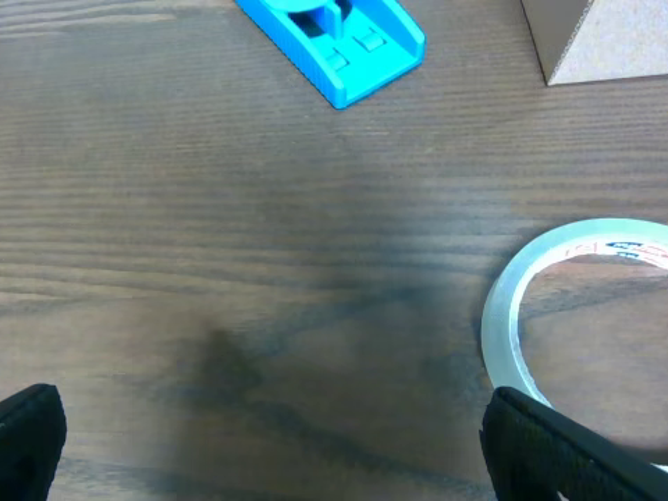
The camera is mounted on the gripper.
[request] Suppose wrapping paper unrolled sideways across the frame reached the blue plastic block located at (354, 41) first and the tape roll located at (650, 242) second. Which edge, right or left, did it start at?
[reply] Left
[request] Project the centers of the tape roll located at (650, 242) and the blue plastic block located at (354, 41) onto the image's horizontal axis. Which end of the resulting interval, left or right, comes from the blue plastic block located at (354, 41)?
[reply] Left
